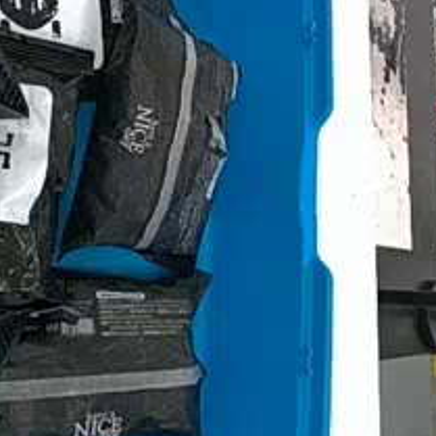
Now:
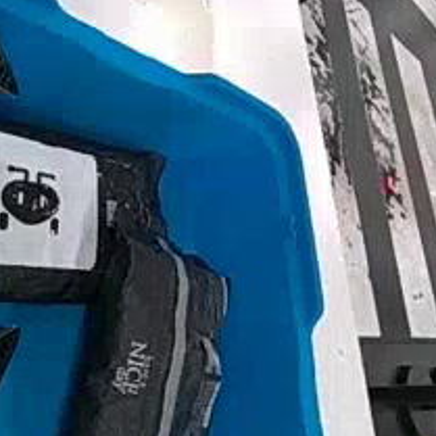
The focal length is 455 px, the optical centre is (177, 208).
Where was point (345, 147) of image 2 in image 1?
[403, 54]
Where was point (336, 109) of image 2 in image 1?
[400, 10]
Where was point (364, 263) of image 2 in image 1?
[404, 177]
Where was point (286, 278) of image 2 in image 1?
[301, 81]
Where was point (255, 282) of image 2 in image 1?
[271, 88]
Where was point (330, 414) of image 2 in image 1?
[335, 245]
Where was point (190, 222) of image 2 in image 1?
[215, 34]
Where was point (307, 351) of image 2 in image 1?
[312, 148]
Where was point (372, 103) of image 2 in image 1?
out of view
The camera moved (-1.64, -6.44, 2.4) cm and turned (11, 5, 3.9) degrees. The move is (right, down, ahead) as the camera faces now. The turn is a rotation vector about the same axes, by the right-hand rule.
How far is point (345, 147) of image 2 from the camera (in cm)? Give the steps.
Same point in image 1: (403, 54)
Lens distortion: small
Corrected for the turn = (403, 54) rotated by (-11, -5, -3.9) degrees = (339, 138)
Shift in y = 138 − 147 = -9 px, too small to triangulate
Depth by eye ≈ 230.0 cm
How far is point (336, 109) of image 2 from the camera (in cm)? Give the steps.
Same point in image 1: (400, 10)
Lens distortion: small
Corrected for the turn = (400, 10) rotated by (-11, -5, -3.9) degrees = (331, 100)
Shift in y = 100 − 109 = -9 px, too small to triangulate
Depth by eye ≈ 236.8 cm
